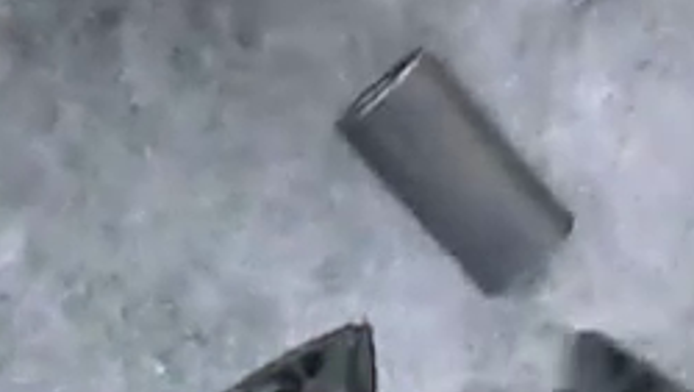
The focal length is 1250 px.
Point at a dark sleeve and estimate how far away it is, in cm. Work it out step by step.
Pixel: (451, 170)
Endpoints: (378, 81), (542, 274)
Size in the image = sqrt((542 - 378)^2 + (274 - 81)^2) = 253 px
Real size ≈ 3.9 cm
Depth = focal length * real size / size in the image = 1250 * 3.9 / 253 = 19.3 cm
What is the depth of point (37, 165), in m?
0.178
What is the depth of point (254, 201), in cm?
18.4
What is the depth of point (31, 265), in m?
0.178
